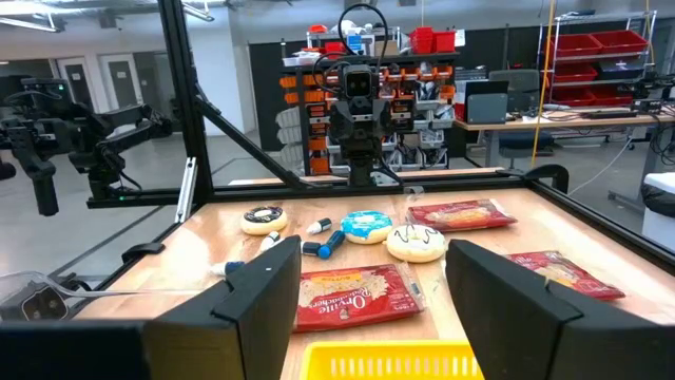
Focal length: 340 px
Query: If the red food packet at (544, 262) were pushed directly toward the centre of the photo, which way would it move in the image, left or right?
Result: Left
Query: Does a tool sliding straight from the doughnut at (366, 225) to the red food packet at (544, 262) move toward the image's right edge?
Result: Yes
